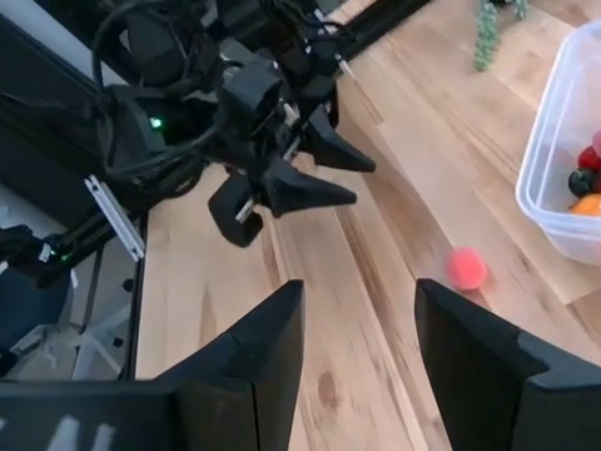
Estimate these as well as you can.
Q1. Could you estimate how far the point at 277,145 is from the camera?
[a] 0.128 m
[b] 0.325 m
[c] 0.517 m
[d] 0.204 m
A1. b

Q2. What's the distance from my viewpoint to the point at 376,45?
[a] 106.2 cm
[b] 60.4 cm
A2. b

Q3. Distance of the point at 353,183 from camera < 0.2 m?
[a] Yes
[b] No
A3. b

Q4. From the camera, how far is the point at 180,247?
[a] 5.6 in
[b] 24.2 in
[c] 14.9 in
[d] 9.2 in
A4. b

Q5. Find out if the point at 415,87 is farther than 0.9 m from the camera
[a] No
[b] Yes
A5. a

